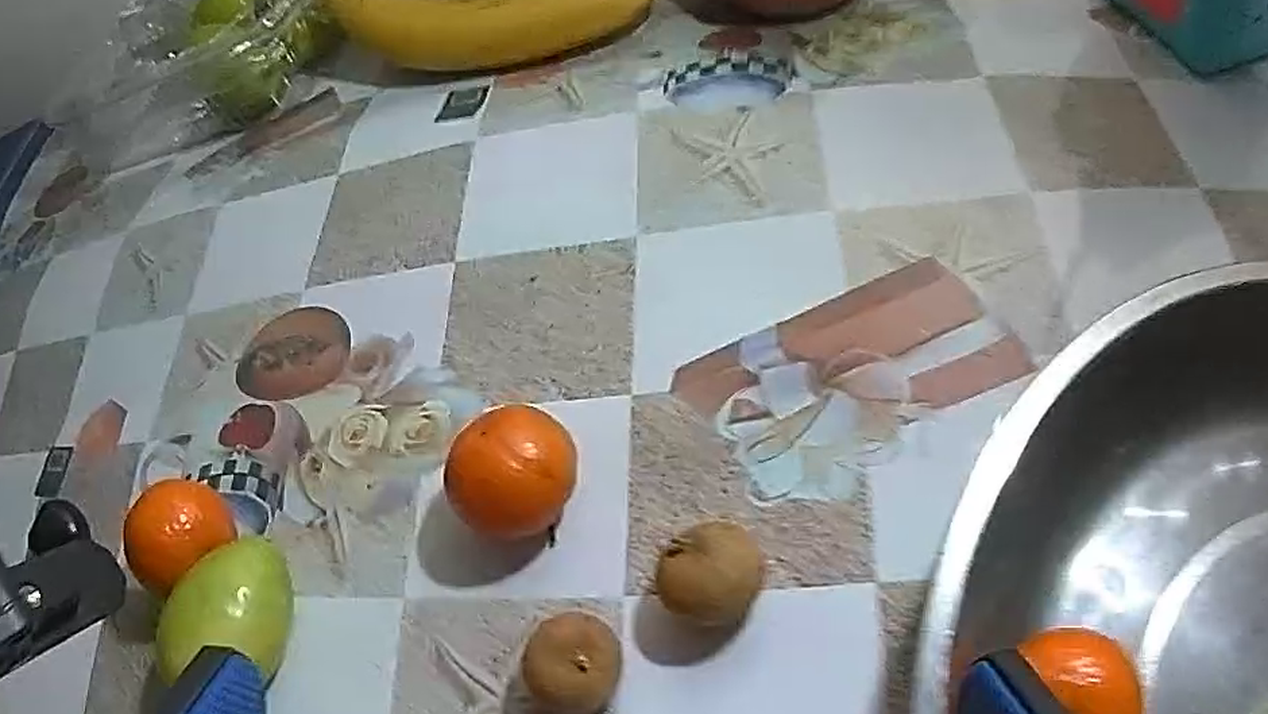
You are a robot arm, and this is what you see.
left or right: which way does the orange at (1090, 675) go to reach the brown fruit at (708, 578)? left
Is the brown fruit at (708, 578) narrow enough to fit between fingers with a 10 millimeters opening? no
